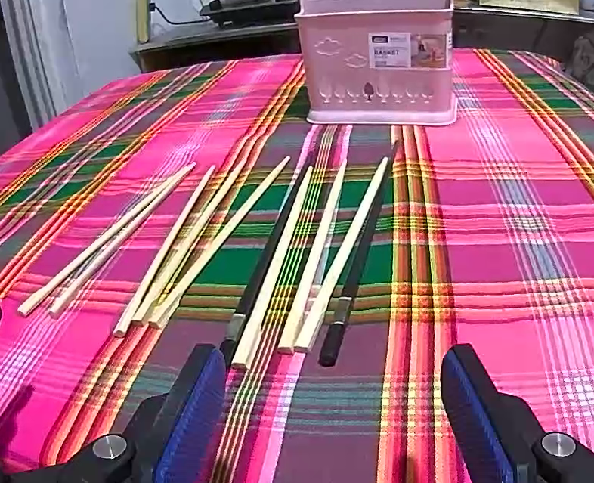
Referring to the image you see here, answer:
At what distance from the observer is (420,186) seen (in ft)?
1.033

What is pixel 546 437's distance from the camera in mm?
72

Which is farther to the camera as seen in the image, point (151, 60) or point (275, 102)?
point (151, 60)

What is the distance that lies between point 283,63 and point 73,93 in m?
0.873

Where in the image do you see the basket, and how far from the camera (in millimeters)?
(378, 60), 398 millimeters

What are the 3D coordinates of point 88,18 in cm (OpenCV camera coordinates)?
(-65.2, -67.6, 120.6)

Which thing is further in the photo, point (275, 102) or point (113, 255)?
point (275, 102)

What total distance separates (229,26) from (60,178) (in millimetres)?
1123

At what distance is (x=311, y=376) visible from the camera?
0.194 m

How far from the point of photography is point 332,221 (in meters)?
0.294

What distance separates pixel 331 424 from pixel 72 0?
1.420 meters

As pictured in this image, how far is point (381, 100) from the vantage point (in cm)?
42.1

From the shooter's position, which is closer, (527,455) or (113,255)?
(527,455)

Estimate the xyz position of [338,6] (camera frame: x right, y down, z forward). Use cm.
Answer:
(3.9, -23.3, 41.8)

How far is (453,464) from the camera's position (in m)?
0.148

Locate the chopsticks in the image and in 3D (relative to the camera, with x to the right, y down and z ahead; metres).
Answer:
[267,254], at (-0.017, 0.007, 0.271)

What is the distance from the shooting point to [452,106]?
0.413 meters

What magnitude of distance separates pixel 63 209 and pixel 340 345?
282mm

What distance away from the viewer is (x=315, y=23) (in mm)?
396
